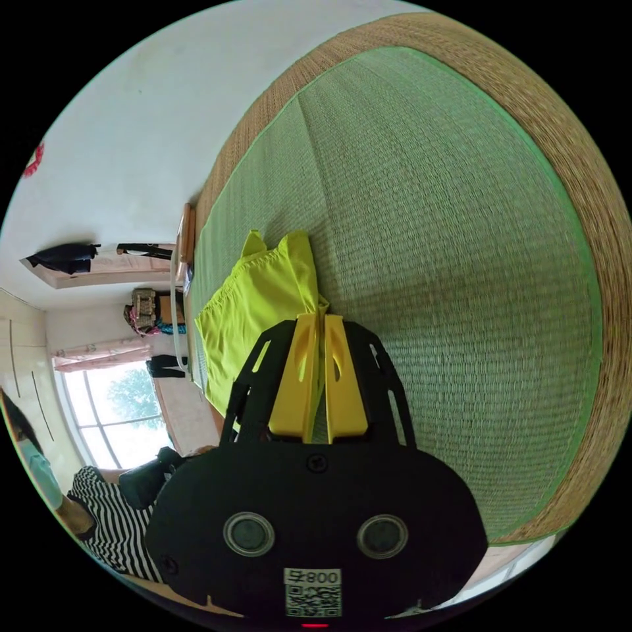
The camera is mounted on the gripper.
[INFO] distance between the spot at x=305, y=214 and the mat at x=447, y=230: 141 mm.
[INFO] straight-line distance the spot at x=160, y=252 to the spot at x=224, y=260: 1040 mm.
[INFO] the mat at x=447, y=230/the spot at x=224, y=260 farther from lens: The spot at x=224, y=260.
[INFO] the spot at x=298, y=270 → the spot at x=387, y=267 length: 79 mm.
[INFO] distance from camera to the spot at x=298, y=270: 165 mm.
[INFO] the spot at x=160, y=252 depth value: 898 mm.
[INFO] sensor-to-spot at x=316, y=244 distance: 173 mm.
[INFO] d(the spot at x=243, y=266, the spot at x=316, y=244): 103 mm.
